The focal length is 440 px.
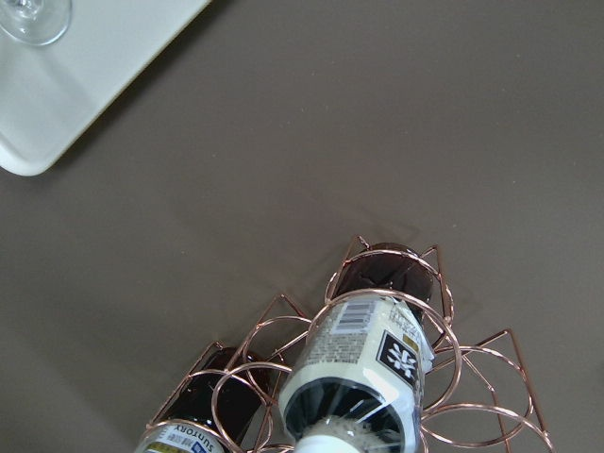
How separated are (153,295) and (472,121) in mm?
310

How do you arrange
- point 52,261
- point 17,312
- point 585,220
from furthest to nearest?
1. point 17,312
2. point 52,261
3. point 585,220

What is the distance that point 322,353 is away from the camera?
0.198 m

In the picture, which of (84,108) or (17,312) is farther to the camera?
(17,312)

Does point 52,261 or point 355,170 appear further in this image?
point 52,261

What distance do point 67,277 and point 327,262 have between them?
0.806ft

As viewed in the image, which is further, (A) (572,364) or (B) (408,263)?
(A) (572,364)

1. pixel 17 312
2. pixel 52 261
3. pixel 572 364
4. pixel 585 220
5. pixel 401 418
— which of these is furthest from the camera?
pixel 17 312

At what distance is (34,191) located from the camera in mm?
381

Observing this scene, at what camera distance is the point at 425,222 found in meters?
0.346

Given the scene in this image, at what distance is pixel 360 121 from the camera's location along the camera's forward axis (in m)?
0.325

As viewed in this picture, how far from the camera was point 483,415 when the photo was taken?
40.6 cm

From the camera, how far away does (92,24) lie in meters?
0.322

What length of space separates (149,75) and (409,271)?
0.240 meters

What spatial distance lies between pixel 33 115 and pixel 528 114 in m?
0.381

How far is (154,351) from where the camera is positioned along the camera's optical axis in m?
0.429

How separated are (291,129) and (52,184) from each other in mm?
215

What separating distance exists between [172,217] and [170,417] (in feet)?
0.519

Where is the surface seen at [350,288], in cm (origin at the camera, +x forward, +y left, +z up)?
(26.5, -2.9, -3.8)

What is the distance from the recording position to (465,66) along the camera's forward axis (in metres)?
0.302

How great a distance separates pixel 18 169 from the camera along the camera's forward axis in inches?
14.33

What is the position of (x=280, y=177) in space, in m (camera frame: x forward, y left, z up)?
(0.348, 0.018, 0.038)

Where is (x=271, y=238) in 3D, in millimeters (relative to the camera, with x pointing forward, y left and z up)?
(369, 27, -11)
